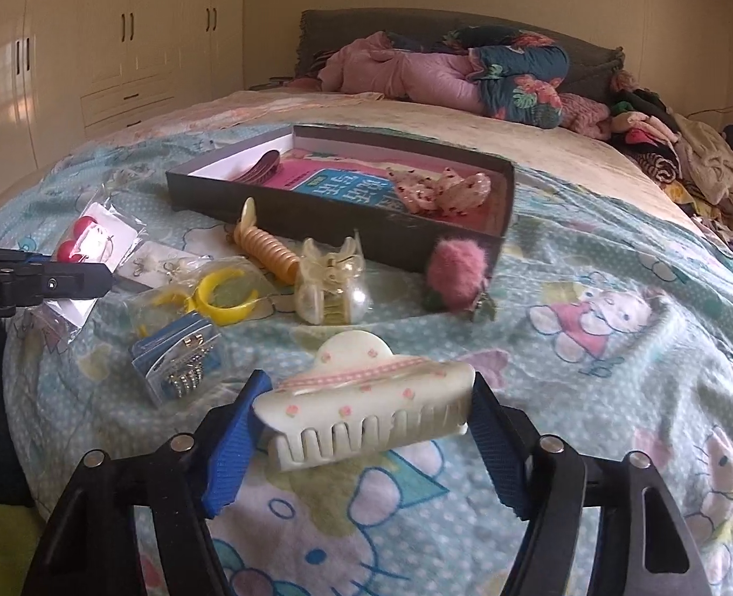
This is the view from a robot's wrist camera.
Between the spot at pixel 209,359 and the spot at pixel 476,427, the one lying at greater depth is the spot at pixel 209,359.
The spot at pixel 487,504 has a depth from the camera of 10.2cm.
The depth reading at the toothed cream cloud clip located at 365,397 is 9.8cm.
